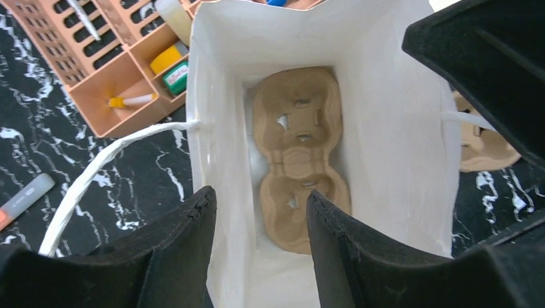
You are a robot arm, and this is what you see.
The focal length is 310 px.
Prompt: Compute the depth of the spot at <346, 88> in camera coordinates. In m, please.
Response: 0.31 metres

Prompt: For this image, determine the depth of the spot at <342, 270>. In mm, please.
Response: 83 millimetres

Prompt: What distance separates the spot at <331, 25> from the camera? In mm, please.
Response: 197 millimetres

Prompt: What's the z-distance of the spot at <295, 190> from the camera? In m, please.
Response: 0.40 metres

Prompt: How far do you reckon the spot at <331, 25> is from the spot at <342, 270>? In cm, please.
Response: 16 centimetres

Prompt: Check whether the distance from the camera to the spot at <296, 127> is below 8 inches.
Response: No

